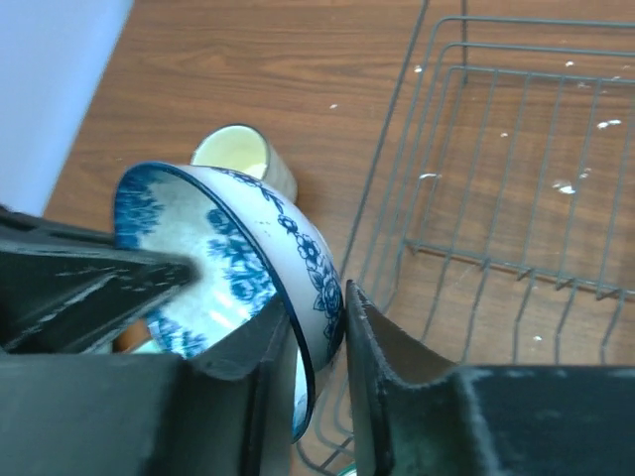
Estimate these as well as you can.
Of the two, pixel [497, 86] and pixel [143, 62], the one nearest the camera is pixel [497, 86].
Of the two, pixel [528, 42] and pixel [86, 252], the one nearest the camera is pixel [86, 252].
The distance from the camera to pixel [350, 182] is 43 cm.
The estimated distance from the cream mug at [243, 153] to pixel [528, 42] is 32 cm.
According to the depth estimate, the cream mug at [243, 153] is 41 cm from the camera.
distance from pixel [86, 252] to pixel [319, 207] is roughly 29 cm
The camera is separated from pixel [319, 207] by 43 cm.
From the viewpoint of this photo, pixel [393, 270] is 39 cm away.
